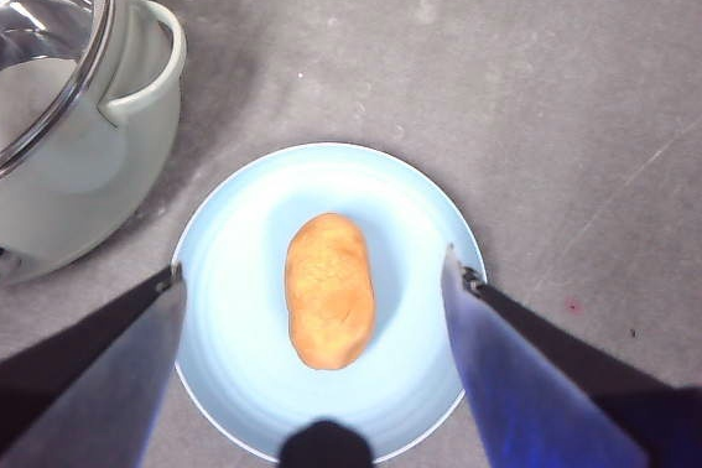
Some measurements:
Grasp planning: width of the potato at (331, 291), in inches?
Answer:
roughly 1.9 in
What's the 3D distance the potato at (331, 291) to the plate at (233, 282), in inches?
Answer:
roughly 3.4 in
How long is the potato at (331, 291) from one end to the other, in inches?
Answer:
roughly 3.5 in
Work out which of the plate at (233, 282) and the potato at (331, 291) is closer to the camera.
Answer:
the potato
